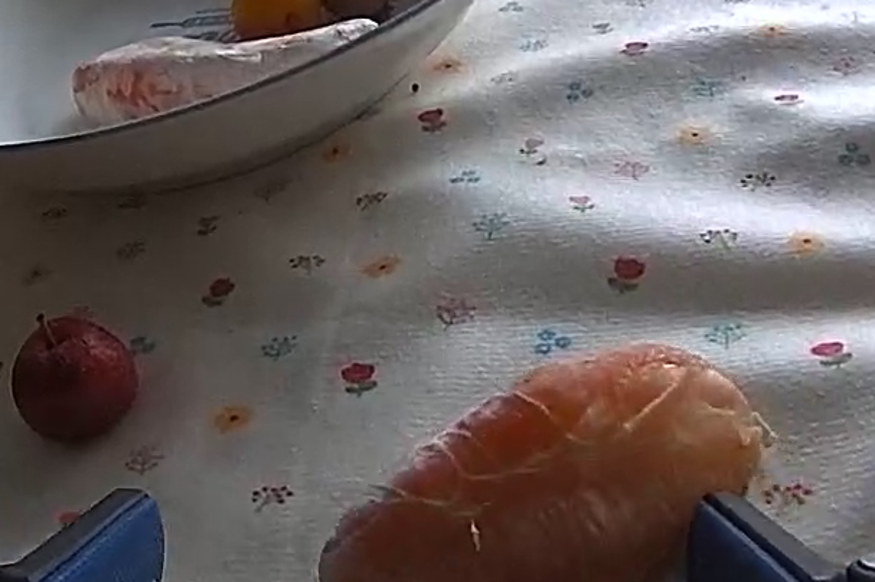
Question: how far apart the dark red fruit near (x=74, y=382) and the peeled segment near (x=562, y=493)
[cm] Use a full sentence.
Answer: Taking depth into account, the dark red fruit near (x=74, y=382) and the peeled segment near (x=562, y=493) are 10.9cm apart.

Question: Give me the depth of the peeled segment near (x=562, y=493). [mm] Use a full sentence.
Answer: The peeled segment near (x=562, y=493) has a depth from the camera of 137mm.

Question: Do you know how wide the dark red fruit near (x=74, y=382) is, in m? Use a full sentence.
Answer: A grasp on the dark red fruit near (x=74, y=382) requires a jaw opening of about 0.025m.

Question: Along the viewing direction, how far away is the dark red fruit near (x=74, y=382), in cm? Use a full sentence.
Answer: The camera is separated from the dark red fruit near (x=74, y=382) by 20.3cm.

